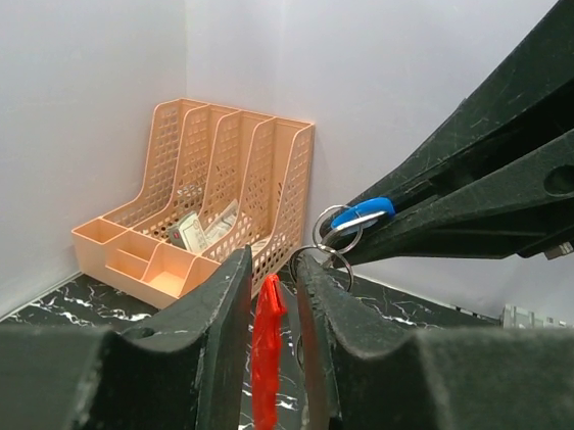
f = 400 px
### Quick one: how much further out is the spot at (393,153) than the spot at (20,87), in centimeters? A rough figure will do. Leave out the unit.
13

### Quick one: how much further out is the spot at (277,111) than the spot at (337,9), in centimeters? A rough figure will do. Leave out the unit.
13

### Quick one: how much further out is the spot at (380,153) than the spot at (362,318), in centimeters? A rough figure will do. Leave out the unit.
65

